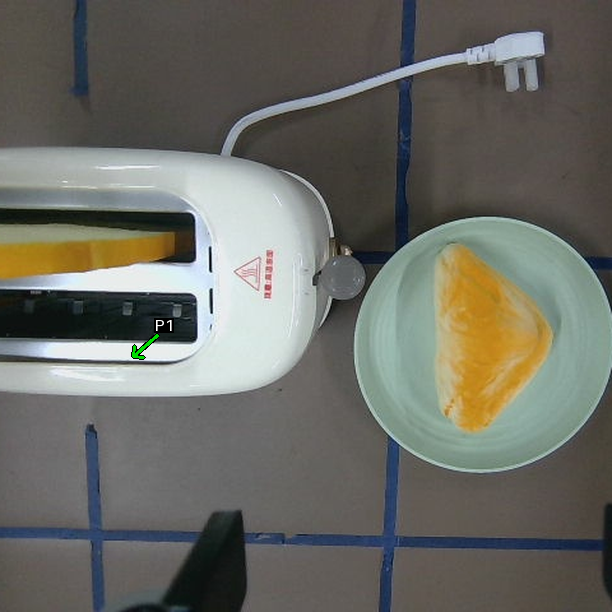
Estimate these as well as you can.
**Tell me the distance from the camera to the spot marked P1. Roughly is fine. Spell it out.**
thirty-one centimetres

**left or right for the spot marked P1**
left

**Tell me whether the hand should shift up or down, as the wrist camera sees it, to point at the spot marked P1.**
up

